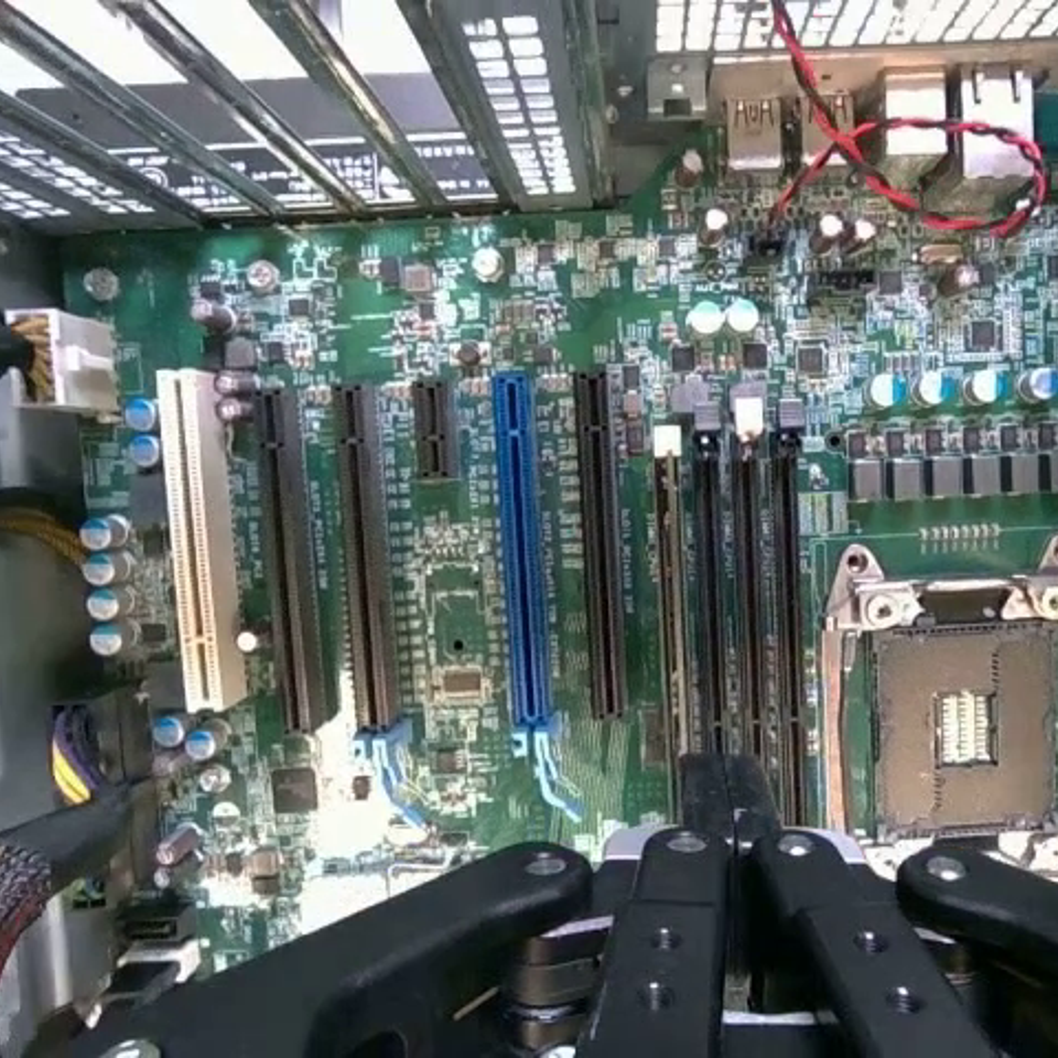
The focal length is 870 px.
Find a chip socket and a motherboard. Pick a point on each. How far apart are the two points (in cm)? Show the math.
Chip socket: pixel (966, 693), depth: about 23.6 cm
Motherboard: pixel (514, 512), depth: about 22.5 cm
Difference in the image plane: about 13.1 cm
Depth difference = 23.6 - 22.5 = 1.1 cm
Total distance = sqrt(difference in the image plane^2 + depth difference^2) = sqrt(13.1^2 + 1.1^2) = 13.1 cm
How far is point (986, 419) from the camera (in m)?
0.232
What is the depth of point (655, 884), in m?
0.100
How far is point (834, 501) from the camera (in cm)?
23.3
